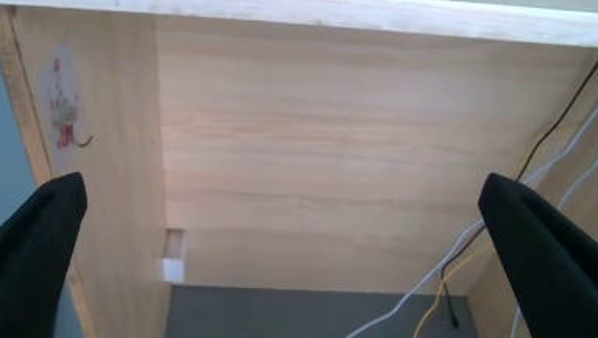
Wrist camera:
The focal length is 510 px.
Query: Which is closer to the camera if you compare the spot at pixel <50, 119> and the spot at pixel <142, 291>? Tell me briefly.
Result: Going with the spot at pixel <50, 119>.
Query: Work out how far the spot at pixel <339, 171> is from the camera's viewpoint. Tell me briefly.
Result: 1.020 m or so.
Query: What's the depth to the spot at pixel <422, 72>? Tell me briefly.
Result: Somewhere near 0.891 m.
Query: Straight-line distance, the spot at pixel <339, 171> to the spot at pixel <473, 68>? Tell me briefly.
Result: I'd say 0.289 m.
